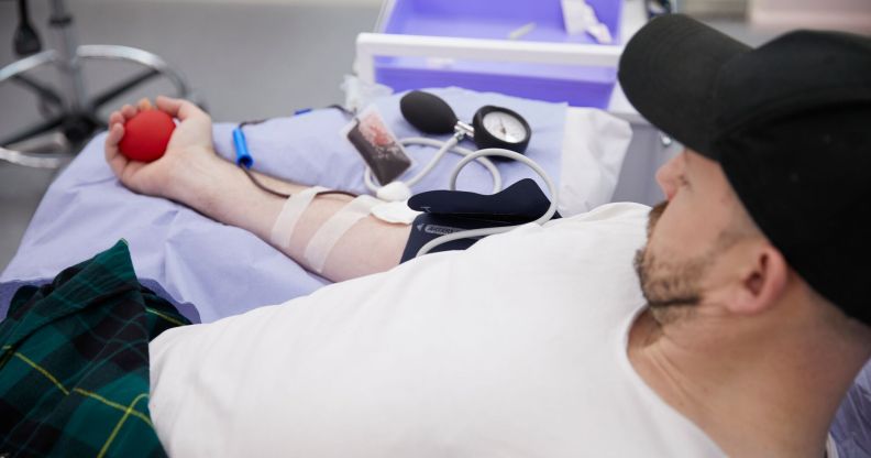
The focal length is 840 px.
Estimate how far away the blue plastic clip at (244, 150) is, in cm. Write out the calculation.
Edge pixels: (235, 127), (248, 168)
Real size ≈ 7.2 cm
Size in the image = sqrt((248 - 235)^2 + (168 - 127)^2) = 43 px
Distance from the camera = focal length * real size / size in the image = 840 * 7.2 / 43 = 140.7 cm
